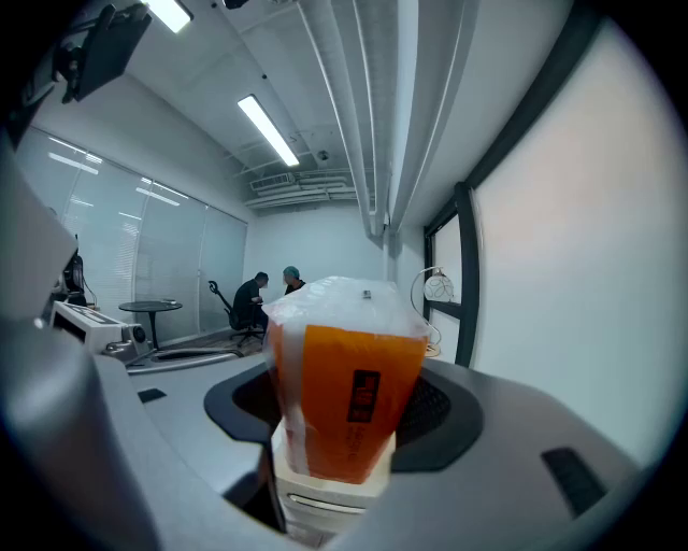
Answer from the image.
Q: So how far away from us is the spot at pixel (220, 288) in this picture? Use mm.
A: 2745 mm.
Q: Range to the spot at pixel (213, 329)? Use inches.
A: 99.2 in.
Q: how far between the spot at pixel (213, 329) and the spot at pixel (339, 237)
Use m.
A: 3.078 m.
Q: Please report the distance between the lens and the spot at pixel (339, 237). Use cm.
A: 318.2 cm.
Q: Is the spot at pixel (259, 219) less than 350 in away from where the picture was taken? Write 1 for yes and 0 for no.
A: 1
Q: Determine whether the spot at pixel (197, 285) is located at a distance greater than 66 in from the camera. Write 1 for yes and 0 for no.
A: 1
